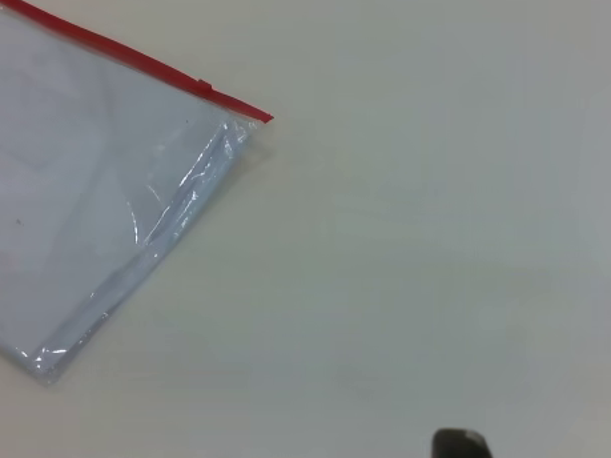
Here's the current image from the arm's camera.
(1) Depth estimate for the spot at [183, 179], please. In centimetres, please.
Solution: 57.2 centimetres.
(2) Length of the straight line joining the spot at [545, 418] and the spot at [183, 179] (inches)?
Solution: 11.4 inches.
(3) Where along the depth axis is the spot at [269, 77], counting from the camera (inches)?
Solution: 24.8 inches.
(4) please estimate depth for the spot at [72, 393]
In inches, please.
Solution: 19.0 inches.
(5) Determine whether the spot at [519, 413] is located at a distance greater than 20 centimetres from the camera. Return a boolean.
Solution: True
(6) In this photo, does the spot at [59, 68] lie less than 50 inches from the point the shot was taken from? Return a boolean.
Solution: True
